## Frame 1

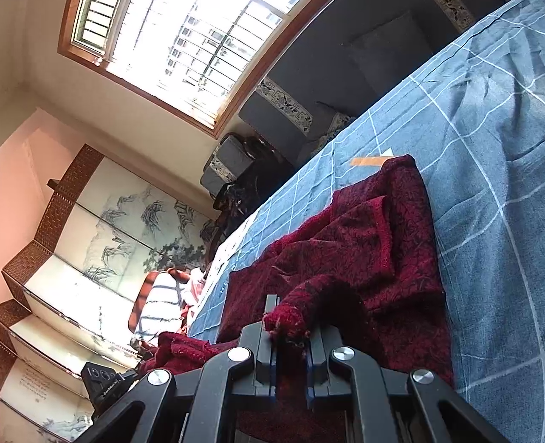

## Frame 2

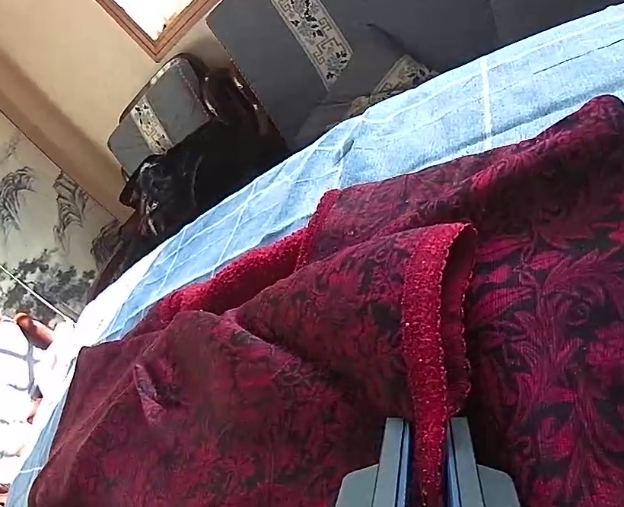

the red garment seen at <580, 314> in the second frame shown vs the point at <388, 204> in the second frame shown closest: the red garment seen at <580, 314> in the second frame shown
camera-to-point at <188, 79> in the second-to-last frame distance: 5.7 ft
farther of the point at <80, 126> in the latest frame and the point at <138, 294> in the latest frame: the point at <80, 126> in the latest frame
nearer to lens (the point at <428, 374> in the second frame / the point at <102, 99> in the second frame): the point at <428, 374> in the second frame
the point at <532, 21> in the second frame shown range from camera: 2.7 ft
